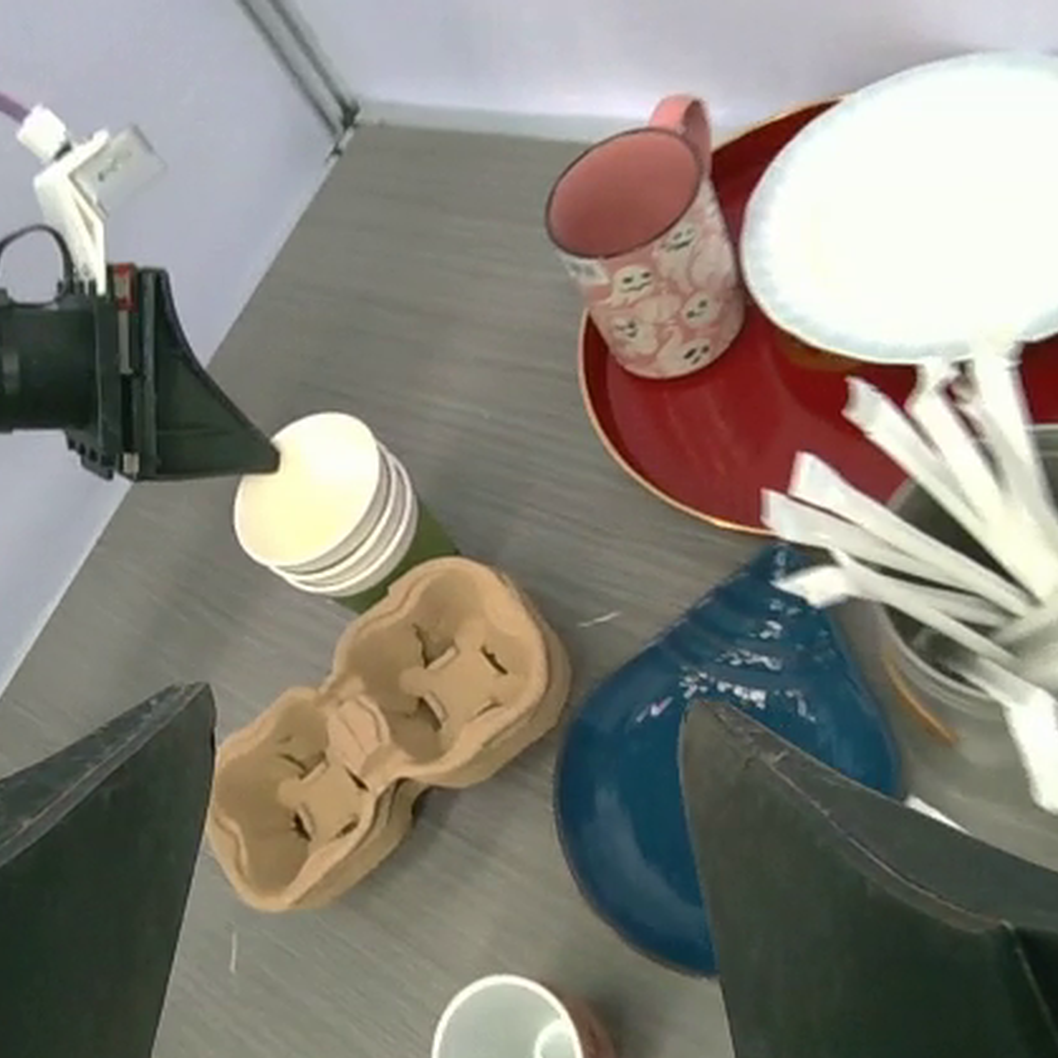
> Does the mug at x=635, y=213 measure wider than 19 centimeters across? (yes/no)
no
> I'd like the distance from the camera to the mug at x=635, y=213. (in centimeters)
52.7 centimeters
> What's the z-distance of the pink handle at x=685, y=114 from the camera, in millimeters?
540 millimeters
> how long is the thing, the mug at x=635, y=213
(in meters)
0.137 meters
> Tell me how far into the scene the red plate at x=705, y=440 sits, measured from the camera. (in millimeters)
579 millimeters
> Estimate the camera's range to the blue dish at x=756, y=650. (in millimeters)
497 millimeters
